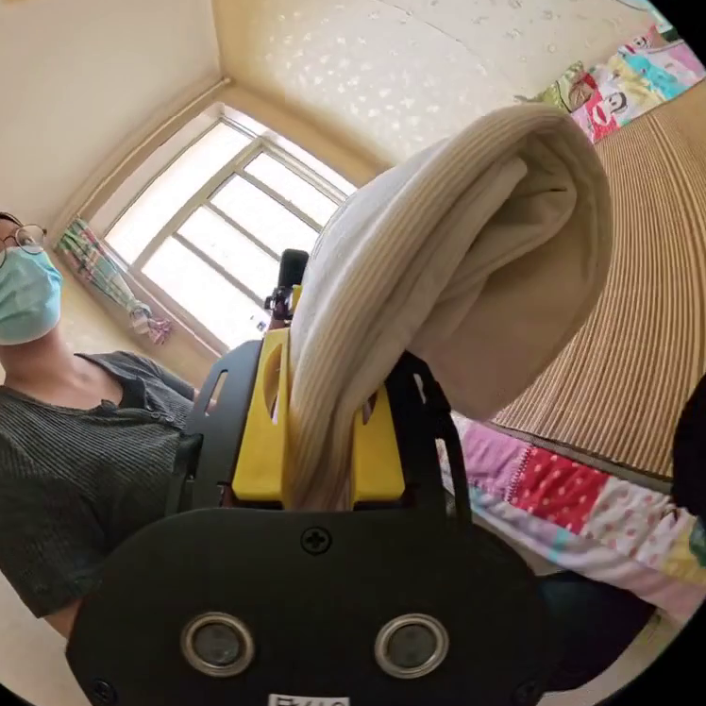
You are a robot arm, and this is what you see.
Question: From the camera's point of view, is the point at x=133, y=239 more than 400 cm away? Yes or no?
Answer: no

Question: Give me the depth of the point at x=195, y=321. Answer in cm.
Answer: 212.3 cm

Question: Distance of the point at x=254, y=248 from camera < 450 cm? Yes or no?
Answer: yes

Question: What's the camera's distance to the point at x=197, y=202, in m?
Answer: 2.075 m

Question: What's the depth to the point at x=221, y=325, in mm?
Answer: 2218 mm

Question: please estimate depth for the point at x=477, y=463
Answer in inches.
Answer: 15.4 in

